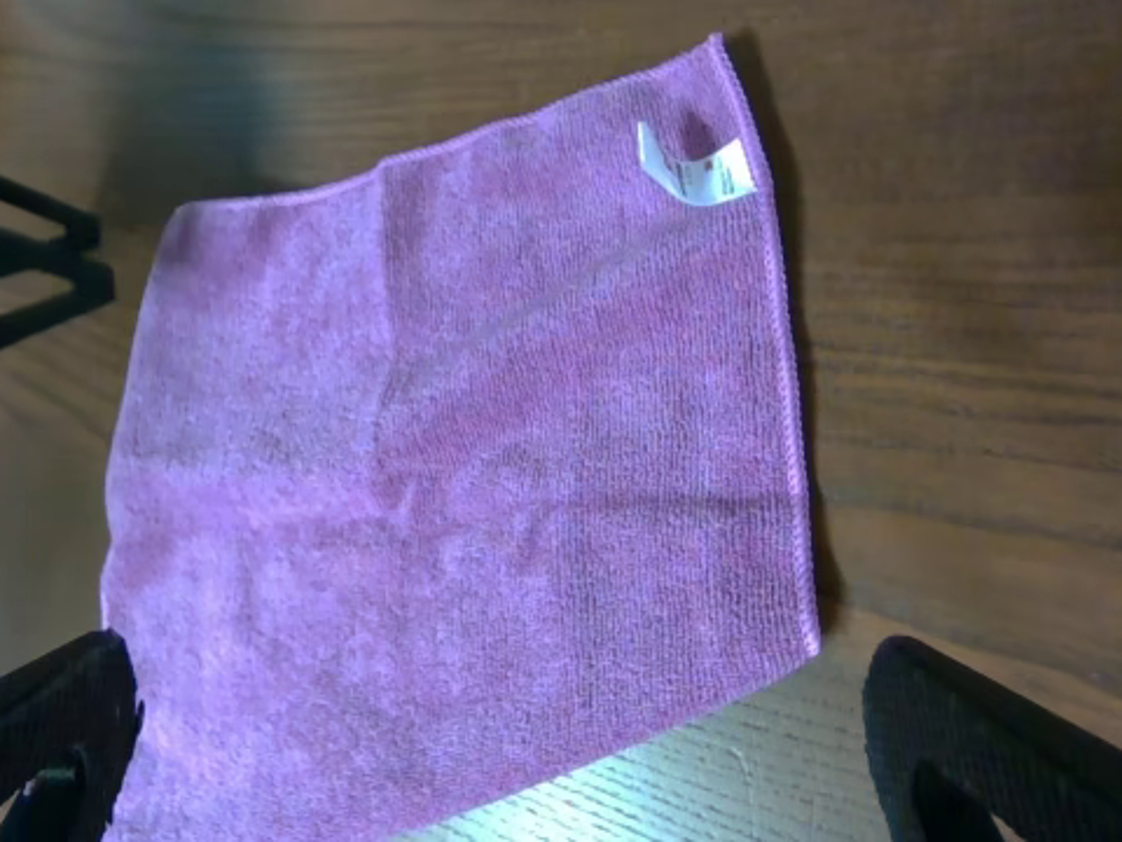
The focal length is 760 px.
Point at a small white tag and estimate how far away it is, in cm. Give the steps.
Position in the image: (700, 171)
Endpoints: (638, 158), (751, 178)
Size in pixels = sqrt((751 - 638)^2 + (178 - 158)^2) = 115 px
Physical size: about 3.5 cm
Distance from the camera = focal length * physical size / size in pixels = 760 * 3.5 / 115 = 23.1 cm
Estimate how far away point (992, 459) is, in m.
0.188
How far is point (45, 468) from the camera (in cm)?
38.8
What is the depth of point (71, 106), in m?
0.410
